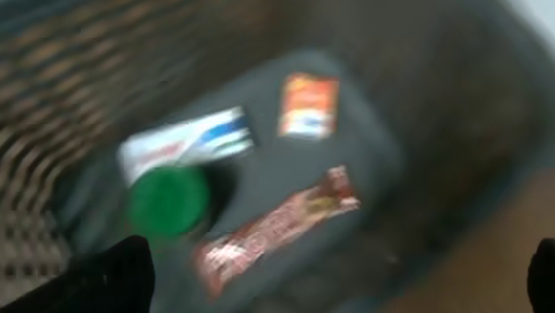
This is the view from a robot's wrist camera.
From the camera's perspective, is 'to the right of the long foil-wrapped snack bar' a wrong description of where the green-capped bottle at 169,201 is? yes
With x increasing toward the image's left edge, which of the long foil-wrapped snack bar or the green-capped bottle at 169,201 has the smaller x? the long foil-wrapped snack bar
